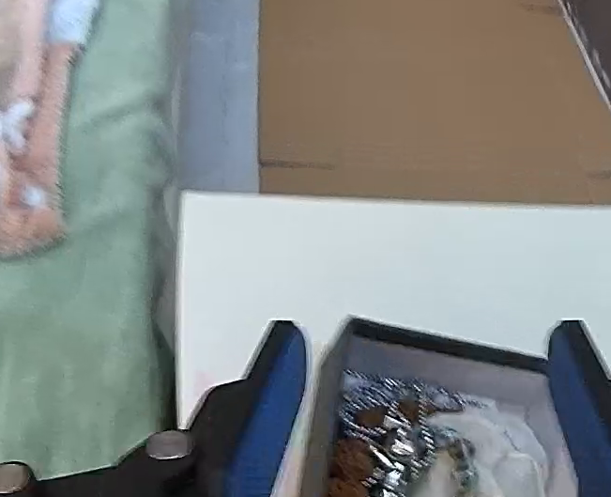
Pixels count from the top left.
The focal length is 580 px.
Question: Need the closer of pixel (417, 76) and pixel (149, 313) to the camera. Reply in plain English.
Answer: Of pixel (417, 76) and pixel (149, 313), the lower depth value goes to pixel (149, 313).

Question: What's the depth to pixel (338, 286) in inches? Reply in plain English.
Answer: In this image, the depth of pixel (338, 286) is roughly 10.7 in.

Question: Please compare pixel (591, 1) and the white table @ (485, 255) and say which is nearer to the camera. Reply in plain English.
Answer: Between pixel (591, 1) and the white table @ (485, 255), the one more in the foreground is the white table @ (485, 255).

